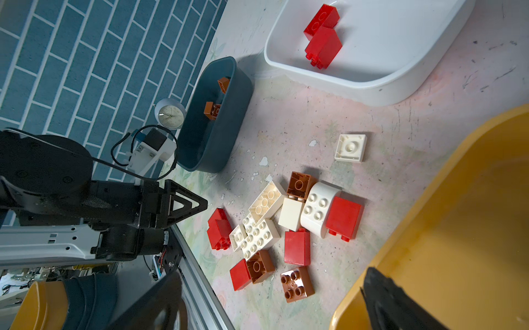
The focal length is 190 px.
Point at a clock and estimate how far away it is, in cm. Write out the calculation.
Pixel: (169, 111)
Opposite edges: (164, 126), (174, 100)
Size in pixels = sqrt((174 - 164)^2 + (126 - 100)^2) = 28 px
Physical size ≈ 8.5 cm
Depth = focal length * physical size / size in pixels = 190 * 8.5 / 28 = 57.7 cm
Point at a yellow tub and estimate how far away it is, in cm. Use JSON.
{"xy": [454, 253], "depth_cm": 16.1}
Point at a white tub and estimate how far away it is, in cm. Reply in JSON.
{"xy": [397, 36], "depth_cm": 23.9}
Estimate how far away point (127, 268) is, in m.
0.656
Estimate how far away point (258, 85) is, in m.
0.414
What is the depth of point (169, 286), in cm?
8.4
